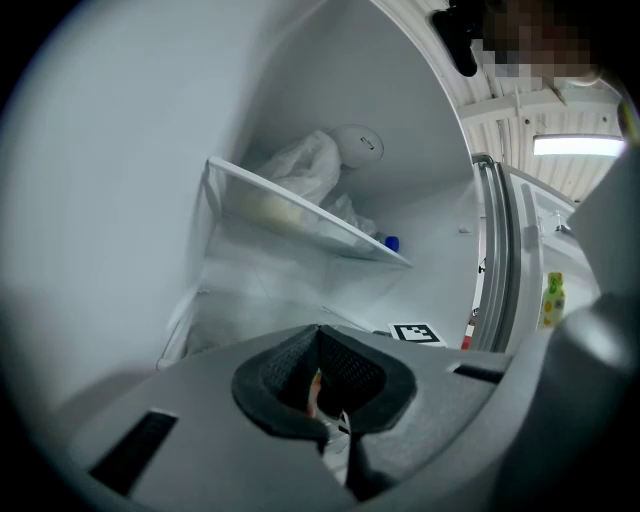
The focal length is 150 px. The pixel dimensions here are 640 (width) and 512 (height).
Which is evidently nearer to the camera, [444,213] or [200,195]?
[200,195]

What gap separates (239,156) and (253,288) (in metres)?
0.33

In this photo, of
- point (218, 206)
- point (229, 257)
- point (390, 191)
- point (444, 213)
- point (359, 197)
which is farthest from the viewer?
point (359, 197)

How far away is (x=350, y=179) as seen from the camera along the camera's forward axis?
40.9 cm

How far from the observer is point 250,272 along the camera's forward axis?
392mm

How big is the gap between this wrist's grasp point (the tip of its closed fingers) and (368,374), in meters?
0.05

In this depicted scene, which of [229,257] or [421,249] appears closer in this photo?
[421,249]

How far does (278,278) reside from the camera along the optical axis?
1.443 ft

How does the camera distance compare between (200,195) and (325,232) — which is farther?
(325,232)

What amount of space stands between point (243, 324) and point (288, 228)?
0.992ft

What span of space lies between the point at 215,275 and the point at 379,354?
0.41 m

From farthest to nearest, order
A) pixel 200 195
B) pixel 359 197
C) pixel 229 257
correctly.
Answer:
pixel 359 197 → pixel 229 257 → pixel 200 195

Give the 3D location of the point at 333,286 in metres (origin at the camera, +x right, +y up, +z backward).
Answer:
(0.047, -0.111, -0.523)

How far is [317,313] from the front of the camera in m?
0.52

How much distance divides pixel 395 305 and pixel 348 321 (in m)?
0.16

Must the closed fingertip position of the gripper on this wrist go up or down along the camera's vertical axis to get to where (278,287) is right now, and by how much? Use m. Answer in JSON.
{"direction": "down", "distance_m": 0.045}

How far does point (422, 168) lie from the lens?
0.28m

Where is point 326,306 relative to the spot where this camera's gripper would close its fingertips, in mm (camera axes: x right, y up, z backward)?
(15, -129, -410)

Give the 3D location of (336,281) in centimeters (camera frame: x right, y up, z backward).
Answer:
(5.7, -9.2, -51.6)

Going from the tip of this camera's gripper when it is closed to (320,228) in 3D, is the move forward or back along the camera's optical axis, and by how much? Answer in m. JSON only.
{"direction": "forward", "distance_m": 0.184}

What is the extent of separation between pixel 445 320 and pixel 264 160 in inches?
22.91

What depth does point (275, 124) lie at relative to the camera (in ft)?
0.84

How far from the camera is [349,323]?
425mm

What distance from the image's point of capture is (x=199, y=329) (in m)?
0.31

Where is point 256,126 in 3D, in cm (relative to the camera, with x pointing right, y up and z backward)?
(-13.5, 27.5, -25.0)

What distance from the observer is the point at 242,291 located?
0.38 m

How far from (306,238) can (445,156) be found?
37.4cm
